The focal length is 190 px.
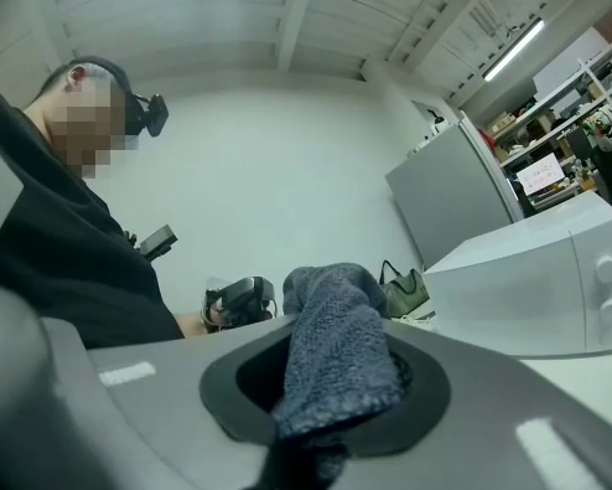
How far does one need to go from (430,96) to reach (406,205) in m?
1.62

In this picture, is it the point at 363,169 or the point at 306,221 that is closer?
the point at 306,221

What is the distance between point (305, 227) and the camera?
0.96 metres

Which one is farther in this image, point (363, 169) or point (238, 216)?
point (363, 169)

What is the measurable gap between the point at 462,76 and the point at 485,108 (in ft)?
2.40

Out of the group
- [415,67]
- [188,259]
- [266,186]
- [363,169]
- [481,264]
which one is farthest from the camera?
[415,67]

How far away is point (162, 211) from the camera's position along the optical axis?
822mm

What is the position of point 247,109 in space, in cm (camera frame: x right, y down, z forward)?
(-41.8, -87.9, 105.2)

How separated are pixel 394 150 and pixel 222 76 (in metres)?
1.50

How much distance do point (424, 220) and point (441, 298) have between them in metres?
0.58

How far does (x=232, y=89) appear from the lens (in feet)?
3.50

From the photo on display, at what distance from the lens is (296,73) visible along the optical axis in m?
1.25

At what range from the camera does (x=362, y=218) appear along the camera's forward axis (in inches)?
40.80

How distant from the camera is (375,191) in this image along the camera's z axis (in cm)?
110.8

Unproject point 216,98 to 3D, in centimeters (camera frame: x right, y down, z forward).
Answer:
(-65.3, -97.4, 102.3)

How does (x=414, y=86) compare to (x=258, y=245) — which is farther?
(x=414, y=86)

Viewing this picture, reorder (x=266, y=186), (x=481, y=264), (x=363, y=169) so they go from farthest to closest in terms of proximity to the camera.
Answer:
(x=363, y=169) → (x=266, y=186) → (x=481, y=264)

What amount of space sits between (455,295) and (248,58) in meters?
2.05

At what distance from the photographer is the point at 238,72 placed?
112.2 cm

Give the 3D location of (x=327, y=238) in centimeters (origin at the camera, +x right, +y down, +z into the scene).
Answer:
(11.1, -3.1, 96.5)

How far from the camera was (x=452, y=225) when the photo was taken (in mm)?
723

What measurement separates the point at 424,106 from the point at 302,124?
1.20 m

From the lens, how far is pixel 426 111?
1210 millimetres
